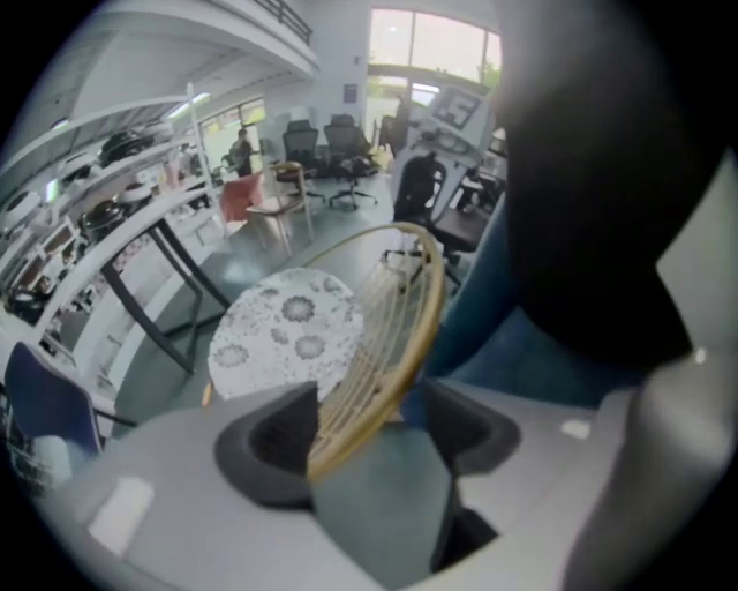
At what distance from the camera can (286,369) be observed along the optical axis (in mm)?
352

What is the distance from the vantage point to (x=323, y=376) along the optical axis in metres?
0.321

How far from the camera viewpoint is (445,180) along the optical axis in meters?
0.206

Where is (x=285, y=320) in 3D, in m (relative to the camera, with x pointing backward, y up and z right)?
(-0.446, -0.065, -0.231)

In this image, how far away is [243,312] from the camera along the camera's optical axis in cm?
44.7

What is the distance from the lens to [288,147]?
174.1cm

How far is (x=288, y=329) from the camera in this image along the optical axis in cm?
42.9

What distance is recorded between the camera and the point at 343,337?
387 millimetres

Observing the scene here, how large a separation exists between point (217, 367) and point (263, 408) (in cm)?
43.5

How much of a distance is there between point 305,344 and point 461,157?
46.8 cm

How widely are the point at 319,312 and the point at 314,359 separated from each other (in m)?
0.134

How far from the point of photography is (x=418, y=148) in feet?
0.660

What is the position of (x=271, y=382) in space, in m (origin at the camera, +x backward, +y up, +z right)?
(-0.321, -0.184, -0.210)

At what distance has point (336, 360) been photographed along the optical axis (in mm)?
344

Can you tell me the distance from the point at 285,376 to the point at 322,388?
0.104 meters

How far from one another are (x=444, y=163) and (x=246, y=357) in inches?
21.66

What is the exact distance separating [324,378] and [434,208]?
13.90 inches

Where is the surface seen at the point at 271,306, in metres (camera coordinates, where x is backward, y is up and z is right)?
(-0.470, -0.029, -0.288)
